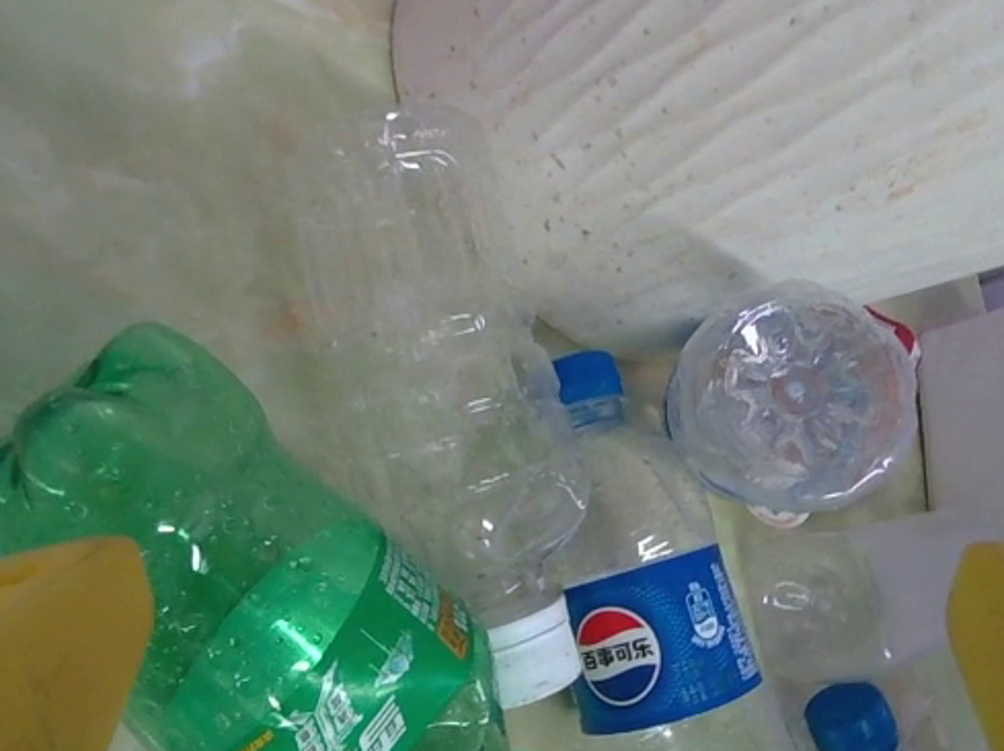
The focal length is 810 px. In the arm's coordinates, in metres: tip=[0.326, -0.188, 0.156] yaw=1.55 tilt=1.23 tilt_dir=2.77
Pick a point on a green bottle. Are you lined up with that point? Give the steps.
Green bottle: at (306, 651)
Where the gripper would land if lowered vertically: (235, 615)
Offset right in the picture: about 0.014 m
Offset up in the picture: about -0.004 m
Picture right, in the arm's axes = (cos(yaw), sin(yaw)) = (cos(1.55), sin(1.55)) = (0.021, 1.000)
Picture up, in the arm's axes = (-sin(yaw), cos(yaw)) = (-1.000, 0.021)
Move = offset right * picture right + offset up * picture up = 0.014 * (0.021, 1.000) + (-0.004) * (-1.000, 0.021) = (0.004, 0.014) m
New position = tip + move = (0.326, -0.188) + (0.004, 0.014) = (0.330, -0.174) m
Length of the move = sqrt(0.004^2 + 0.014^2) = 0.015 m
Lined up (within 0.02 m)? 0.015 < 0.02, so yes
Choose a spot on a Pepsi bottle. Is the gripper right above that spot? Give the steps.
Pepsi bottle: at (672, 700)
Where the gripper would land if lowered vertically: (235, 615)
Offset right in the picture: about 0.133 m
Offset up in the picture: about -0.002 m
Picture right, in the arm's axes = (cos(yaw), sin(yaw)) = (cos(1.55), sin(1.55)) = (0.021, 1.000)
Picture up, in the arm's axes = (-sin(yaw), cos(yaw)) = (-1.000, 0.021)
Move = offset right * picture right + offset up * picture up = 0.133 * (0.021, 1.000) + (-0.002) * (-1.000, 0.021) = (0.005, 0.133) m
New position = tip + move = (0.326, -0.188) + (0.005, 0.133) = (0.331, -0.055) m
Length of the move = sqrt(0.005^2 + 0.133^2) = 0.133 m
Lined up (within 0.02 m)? 0.133 >= 0.02, so no
